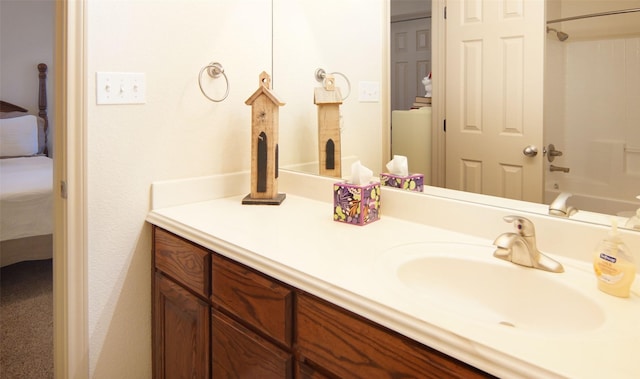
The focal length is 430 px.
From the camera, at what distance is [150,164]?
147 cm

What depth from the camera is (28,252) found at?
2783mm

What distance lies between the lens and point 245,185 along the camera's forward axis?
1760 mm

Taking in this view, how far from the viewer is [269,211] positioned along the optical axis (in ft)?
4.77

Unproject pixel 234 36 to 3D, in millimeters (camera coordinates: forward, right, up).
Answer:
(1667, -329, 588)

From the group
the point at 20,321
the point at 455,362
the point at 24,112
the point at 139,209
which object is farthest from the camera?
the point at 24,112

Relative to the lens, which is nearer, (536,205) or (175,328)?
(536,205)

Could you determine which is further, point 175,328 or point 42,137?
point 42,137

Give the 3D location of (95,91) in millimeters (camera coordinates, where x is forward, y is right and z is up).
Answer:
(1328, -688, 300)

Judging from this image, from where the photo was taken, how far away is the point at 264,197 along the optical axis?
1575 millimetres

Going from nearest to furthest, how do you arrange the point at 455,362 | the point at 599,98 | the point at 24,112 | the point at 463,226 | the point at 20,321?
the point at 455,362, the point at 599,98, the point at 463,226, the point at 20,321, the point at 24,112

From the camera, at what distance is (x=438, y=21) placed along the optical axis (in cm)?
122

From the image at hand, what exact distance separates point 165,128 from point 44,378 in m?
1.22

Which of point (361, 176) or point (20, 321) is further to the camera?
point (20, 321)

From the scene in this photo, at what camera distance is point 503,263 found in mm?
969

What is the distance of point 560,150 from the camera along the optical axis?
3.43 feet

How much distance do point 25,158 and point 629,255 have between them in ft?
14.7

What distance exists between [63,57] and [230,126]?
1.95ft

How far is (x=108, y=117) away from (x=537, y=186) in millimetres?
1264

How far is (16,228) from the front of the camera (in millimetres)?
2686

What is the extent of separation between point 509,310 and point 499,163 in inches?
15.9

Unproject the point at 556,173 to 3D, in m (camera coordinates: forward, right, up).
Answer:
(1.06, 0.58, 0.04)

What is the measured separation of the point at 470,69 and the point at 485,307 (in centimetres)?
63
